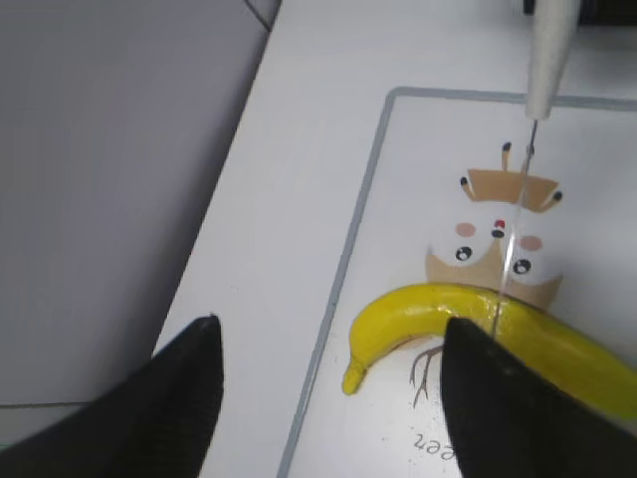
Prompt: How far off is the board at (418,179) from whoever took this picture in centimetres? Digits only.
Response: 37.0

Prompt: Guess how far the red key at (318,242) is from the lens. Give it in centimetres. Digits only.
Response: can't see any red key

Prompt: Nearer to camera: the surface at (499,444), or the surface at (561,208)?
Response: surface at (499,444)

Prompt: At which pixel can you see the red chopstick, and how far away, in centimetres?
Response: not in frame

